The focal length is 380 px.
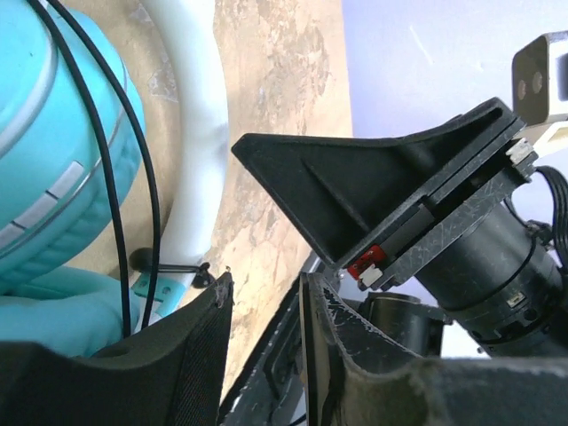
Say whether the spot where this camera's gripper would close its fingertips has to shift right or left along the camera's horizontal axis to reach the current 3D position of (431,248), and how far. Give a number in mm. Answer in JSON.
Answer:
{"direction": "right", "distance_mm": 66}

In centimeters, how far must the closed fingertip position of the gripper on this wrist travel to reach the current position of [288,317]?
27.8

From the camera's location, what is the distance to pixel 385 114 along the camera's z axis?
0.589 meters

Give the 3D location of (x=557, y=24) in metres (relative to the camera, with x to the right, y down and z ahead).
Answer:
(0.328, -0.226, 0.445)

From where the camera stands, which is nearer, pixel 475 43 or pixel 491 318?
pixel 491 318

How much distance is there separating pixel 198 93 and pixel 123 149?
0.100 m

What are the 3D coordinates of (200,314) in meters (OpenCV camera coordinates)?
(-0.022, 0.027, 0.101)

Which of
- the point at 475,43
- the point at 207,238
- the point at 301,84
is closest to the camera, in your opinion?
the point at 207,238

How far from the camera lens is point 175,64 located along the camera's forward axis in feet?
0.641

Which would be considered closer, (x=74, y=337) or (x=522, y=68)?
(x=74, y=337)

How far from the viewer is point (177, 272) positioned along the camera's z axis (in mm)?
208

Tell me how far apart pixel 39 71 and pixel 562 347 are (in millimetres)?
219

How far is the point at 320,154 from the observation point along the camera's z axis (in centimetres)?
17.8

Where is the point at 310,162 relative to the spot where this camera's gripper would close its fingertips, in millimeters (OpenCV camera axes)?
(16, -50, 31)

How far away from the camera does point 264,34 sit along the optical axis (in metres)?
0.328

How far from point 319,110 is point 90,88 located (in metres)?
0.376

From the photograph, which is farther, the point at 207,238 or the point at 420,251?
the point at 207,238

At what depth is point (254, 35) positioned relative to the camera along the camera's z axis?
0.315 metres

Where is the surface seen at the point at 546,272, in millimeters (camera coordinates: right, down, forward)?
(122, 28, 172)

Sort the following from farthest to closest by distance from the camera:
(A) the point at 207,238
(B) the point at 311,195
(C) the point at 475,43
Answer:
(C) the point at 475,43
(A) the point at 207,238
(B) the point at 311,195

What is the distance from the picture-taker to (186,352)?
77 mm

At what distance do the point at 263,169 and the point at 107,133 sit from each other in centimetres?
8.8

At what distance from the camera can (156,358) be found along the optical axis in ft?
0.222

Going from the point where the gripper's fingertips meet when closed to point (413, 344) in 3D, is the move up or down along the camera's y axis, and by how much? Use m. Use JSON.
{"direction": "down", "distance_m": 0.102}

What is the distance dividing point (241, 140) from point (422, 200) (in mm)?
89

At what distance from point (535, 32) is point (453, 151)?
1.402 ft

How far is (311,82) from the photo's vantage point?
42.9cm
